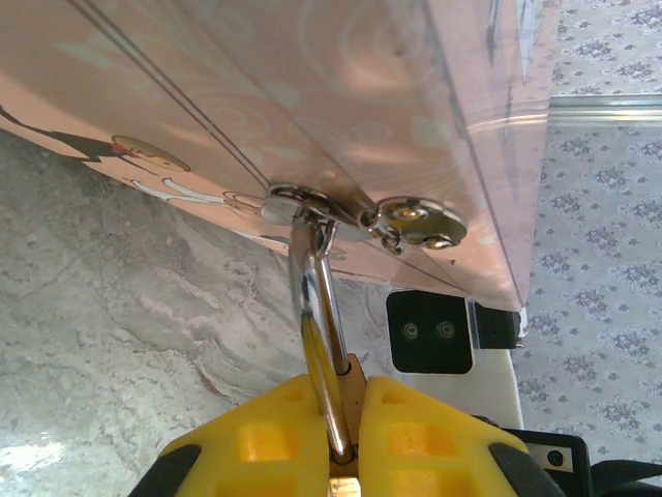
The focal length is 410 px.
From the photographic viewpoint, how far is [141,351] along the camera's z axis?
123mm

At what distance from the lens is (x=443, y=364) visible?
0.192m

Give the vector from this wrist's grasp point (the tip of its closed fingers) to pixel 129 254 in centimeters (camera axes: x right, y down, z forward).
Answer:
(-6.0, -3.4, 2.2)

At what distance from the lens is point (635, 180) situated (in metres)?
0.713

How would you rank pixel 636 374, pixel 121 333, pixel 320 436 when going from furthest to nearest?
1. pixel 636 374
2. pixel 121 333
3. pixel 320 436

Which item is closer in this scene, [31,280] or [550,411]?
[31,280]

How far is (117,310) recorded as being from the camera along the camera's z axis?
114 millimetres

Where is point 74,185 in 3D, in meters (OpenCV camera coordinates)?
(-0.064, -0.016, 0.099)

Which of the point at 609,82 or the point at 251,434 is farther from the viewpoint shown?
the point at 609,82

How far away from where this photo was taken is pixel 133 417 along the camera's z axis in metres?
0.124

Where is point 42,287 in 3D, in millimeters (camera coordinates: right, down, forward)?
(-70, 9, 96)

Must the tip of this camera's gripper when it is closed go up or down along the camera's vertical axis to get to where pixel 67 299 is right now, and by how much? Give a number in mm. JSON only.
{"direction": "up", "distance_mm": 22}

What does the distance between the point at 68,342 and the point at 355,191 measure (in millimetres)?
87

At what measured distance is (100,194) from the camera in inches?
4.13

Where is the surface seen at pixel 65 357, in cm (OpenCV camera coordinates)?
(-7.0, 2.8, 10.4)

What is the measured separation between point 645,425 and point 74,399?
78.1 centimetres

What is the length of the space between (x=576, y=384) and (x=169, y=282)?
2.434 feet

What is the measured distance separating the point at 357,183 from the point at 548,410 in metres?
0.764

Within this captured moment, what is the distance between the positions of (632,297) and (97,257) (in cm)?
79.7

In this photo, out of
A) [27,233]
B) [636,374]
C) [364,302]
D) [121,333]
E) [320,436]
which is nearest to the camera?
[320,436]

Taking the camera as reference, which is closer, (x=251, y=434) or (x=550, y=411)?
(x=251, y=434)

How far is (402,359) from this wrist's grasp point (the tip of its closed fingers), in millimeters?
114

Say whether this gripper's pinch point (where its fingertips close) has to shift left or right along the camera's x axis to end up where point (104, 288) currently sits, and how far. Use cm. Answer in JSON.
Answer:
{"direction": "left", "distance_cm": 6.4}

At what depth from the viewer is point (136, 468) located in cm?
12.8

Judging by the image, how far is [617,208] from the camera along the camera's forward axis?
714 mm

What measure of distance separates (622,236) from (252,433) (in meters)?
0.813

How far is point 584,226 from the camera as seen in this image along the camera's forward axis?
0.731m
